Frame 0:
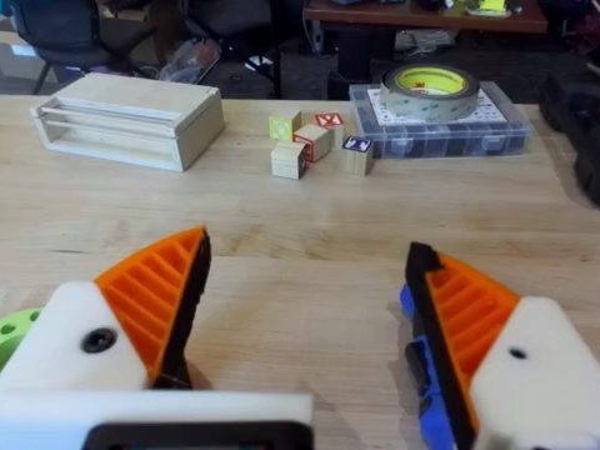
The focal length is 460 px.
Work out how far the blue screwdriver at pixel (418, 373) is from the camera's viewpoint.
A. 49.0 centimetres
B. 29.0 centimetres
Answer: B
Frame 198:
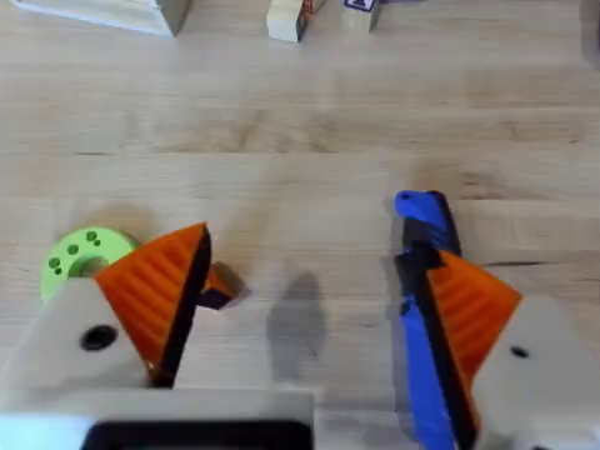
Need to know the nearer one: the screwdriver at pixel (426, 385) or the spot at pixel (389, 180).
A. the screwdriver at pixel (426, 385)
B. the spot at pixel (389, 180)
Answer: A
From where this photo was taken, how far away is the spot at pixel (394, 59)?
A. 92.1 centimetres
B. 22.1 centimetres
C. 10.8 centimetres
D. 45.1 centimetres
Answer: D
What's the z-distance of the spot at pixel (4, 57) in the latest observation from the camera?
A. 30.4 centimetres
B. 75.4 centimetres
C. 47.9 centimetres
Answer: C
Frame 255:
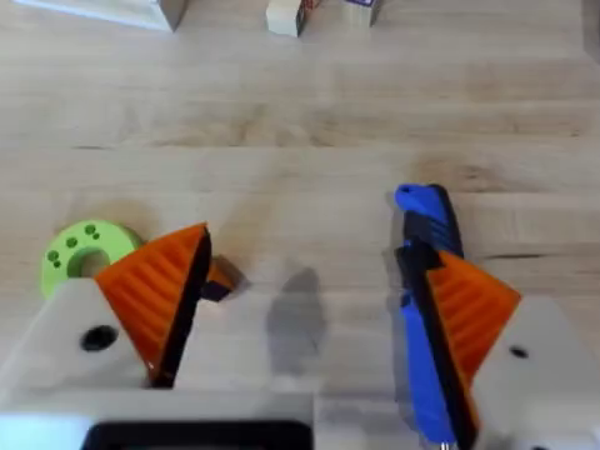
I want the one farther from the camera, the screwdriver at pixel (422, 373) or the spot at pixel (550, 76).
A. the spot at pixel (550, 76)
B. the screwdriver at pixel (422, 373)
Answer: A
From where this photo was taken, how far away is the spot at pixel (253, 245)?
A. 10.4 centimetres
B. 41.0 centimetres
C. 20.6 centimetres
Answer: B
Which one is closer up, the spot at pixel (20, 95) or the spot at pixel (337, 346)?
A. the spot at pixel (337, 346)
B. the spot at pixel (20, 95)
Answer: A
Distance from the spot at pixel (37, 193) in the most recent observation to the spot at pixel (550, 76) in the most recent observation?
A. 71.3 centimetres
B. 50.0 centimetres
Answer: B
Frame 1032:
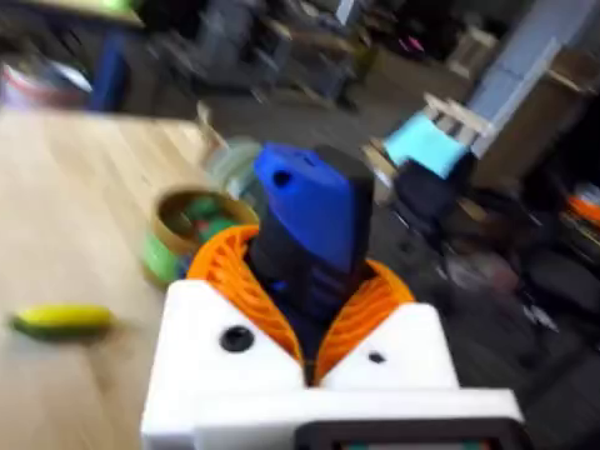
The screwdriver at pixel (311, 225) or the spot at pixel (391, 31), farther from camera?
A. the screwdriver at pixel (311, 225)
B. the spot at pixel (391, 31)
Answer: B
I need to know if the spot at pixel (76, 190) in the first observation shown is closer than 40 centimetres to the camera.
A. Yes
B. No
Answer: B
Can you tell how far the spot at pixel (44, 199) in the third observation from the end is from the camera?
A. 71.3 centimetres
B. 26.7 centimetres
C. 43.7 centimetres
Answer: C
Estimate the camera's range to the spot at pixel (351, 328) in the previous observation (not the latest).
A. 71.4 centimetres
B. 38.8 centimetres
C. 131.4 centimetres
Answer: B
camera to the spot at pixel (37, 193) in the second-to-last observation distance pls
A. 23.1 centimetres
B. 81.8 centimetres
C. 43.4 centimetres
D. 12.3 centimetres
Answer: C
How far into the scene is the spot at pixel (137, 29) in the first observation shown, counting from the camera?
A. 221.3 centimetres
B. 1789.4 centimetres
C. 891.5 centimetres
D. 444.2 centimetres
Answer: A
